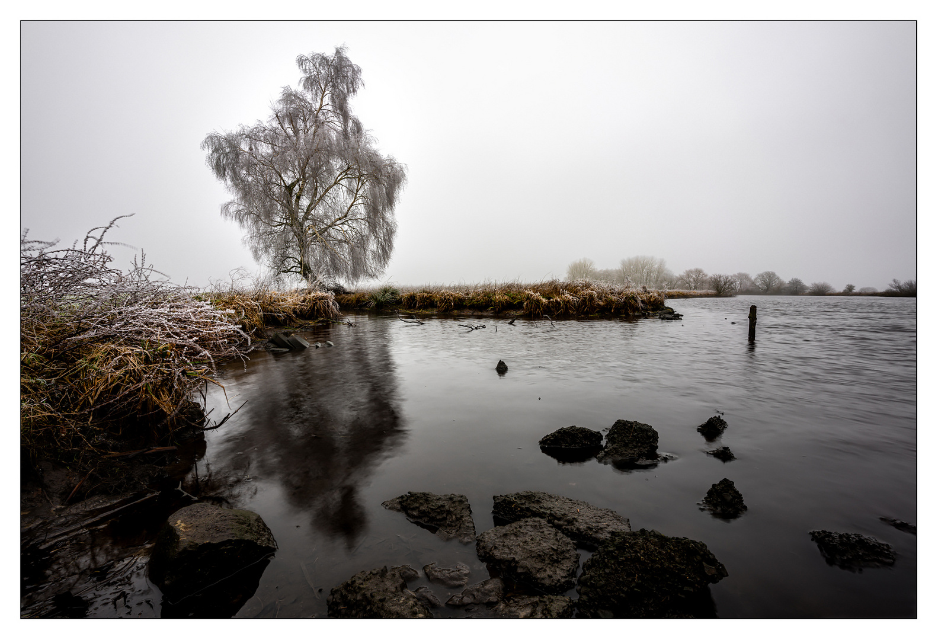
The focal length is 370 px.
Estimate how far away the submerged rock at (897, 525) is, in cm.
186.6
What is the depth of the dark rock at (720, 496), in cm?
198.7
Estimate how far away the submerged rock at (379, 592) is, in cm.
137.2
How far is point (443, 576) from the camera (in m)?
1.531
